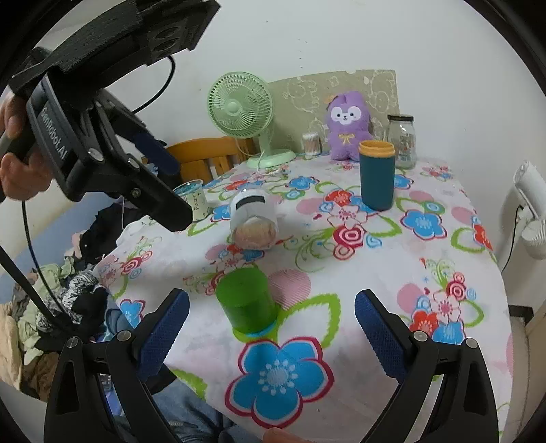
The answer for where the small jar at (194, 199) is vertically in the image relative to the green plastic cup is up.
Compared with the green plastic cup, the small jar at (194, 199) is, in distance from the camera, farther.
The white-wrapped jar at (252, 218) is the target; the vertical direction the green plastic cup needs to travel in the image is up.
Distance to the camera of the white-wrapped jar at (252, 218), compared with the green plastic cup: farther.
